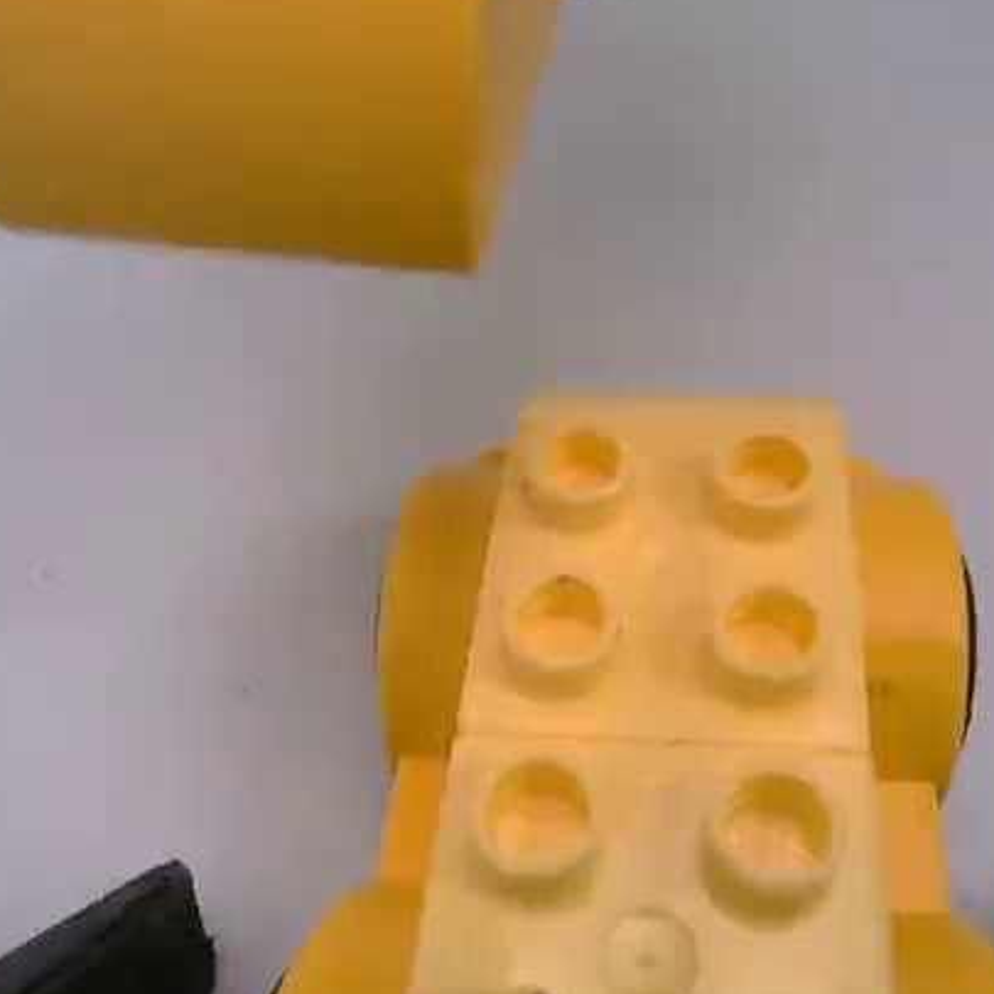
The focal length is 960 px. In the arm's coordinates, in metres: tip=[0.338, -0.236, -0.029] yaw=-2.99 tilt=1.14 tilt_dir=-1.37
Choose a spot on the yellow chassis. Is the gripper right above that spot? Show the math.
Yellow chassis: pixel (658, 813)
Spot straight below the gripper: (622, 911)
Error right in the image ≈ 0.005 m
Error up in the image ≈ -0.004 m
Image right, in the arm's axes = (cos(yaw), sin(yaw)) = (cos(-2.99), sin(-2.99)) = (-0.989, -0.151)
Image up, in the arm's axes = (-sin(yaw), cos(yaw)) = (0.151, -0.989)
Move = error right × image right + error up × image up = 0.005 × (-0.989, -0.151) + (-0.004) × (0.151, -0.989) = (-0.006, 0.003) m
New position = tip + move = (0.338, -0.236) + (-0.006, 0.003) = (0.332, -0.233) m
Length of the move = √((-0.006)² + 0.003²) = 0.007 m
Lined up (within 0.02 m)? 0.007 < 0.02, so yes
